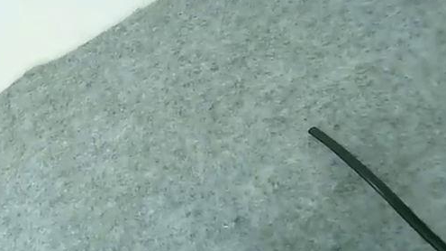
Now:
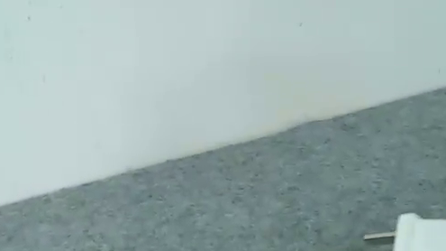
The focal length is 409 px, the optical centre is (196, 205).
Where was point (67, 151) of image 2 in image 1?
out of view
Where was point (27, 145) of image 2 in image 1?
out of view
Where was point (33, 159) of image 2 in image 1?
out of view
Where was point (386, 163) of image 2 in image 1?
out of view
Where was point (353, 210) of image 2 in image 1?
out of view
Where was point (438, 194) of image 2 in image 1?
out of view
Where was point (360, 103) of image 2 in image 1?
out of view
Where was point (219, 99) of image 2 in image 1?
out of view
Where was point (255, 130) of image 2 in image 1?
out of view
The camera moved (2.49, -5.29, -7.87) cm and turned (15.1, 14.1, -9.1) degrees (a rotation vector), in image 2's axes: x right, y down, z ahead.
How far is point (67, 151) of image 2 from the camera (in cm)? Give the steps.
Match in image 1: out of view, so can't triangulate
Estimated depth ≈ 37.5 cm
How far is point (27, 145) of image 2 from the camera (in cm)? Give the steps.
Match in image 1: out of view, so can't triangulate
Estimated depth ≈ 36.3 cm
